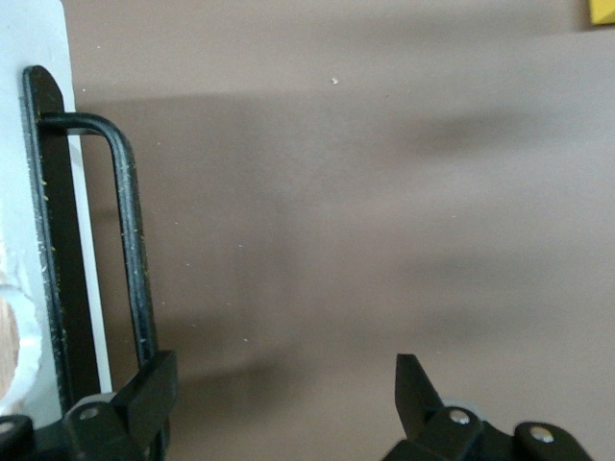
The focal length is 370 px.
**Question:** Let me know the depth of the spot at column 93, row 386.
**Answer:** 15.0cm

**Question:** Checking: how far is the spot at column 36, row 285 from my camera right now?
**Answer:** 13.5cm

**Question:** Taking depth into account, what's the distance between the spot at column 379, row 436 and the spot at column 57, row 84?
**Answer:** 34.5cm

